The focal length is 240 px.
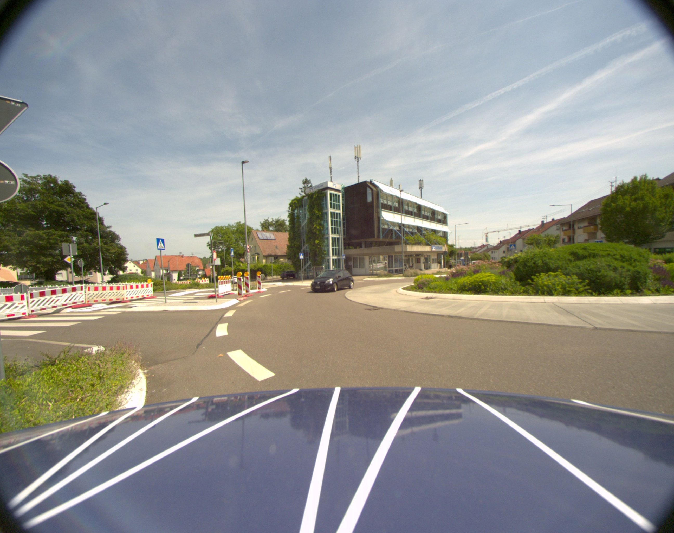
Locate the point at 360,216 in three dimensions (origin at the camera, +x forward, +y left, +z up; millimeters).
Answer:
(34798, -3307, 7645)

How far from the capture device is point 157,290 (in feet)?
61.1

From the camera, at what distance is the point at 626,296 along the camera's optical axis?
7255 millimetres

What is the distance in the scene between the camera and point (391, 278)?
27634 millimetres

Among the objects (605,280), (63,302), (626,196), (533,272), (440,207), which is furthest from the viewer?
(440,207)

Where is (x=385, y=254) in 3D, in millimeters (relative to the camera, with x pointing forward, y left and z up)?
(31473, -6220, 1932)

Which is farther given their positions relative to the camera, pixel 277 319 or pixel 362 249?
pixel 362 249

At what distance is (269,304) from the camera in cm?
1164

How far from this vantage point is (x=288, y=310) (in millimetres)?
9547

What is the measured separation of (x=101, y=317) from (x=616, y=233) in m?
42.9

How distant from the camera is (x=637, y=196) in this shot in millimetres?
24238

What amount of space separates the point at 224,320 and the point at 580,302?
442 inches

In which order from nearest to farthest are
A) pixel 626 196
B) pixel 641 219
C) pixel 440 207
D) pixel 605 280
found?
pixel 605 280 → pixel 641 219 → pixel 626 196 → pixel 440 207

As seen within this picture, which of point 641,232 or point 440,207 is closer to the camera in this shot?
point 641,232

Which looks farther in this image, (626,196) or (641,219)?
(626,196)

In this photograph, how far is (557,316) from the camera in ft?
20.4

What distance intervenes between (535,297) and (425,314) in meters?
4.16

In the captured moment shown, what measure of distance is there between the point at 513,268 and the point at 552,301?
4455mm

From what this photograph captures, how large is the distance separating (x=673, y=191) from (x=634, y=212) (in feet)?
28.2

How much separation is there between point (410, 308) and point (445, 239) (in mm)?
44174

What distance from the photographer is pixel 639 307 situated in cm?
656

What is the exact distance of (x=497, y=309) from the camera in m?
7.39

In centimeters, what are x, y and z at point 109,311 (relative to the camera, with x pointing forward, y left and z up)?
(1163, 1122, -206)
